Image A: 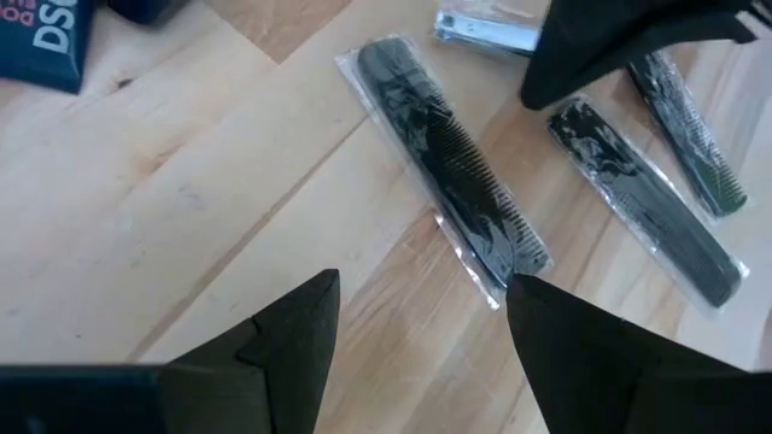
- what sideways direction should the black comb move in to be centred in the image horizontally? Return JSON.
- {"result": "left"}
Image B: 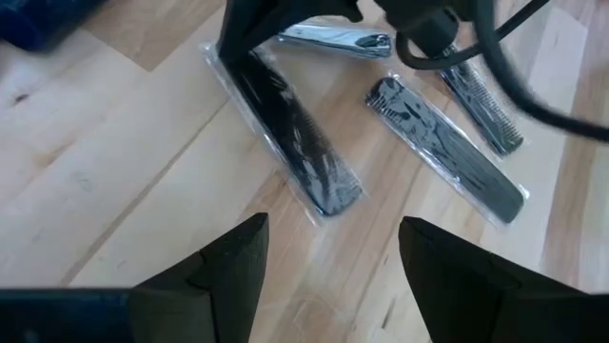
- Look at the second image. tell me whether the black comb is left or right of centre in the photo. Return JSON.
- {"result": "right"}
